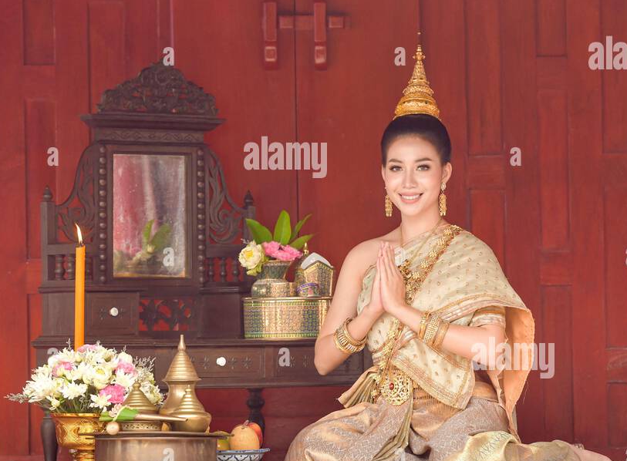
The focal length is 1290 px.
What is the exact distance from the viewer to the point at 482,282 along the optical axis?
438 centimetres

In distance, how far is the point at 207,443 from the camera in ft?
11.9

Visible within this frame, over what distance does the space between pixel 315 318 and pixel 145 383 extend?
4.09ft

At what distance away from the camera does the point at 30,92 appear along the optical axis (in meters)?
5.64

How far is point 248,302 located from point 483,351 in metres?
1.17

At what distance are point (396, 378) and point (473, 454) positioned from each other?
1.50ft

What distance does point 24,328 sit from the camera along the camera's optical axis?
560 centimetres

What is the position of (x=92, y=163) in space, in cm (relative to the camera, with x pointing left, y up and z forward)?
(88, 27, 514)

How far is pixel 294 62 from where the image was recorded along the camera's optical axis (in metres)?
5.74

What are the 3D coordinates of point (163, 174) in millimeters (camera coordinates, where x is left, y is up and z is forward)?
(606, 225, 5202)

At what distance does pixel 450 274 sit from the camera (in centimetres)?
443

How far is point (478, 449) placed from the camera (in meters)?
4.03

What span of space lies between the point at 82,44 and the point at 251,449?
91.6 inches

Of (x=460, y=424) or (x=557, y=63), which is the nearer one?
(x=460, y=424)

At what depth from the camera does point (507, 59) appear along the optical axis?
5.76m

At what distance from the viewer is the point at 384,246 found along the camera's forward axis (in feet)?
14.3

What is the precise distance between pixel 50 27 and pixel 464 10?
1.84 m

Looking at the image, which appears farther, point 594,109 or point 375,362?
point 594,109

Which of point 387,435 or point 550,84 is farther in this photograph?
point 550,84

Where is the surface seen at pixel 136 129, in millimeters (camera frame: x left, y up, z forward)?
(708, 403, 5168)

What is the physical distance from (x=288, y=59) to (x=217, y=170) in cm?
76
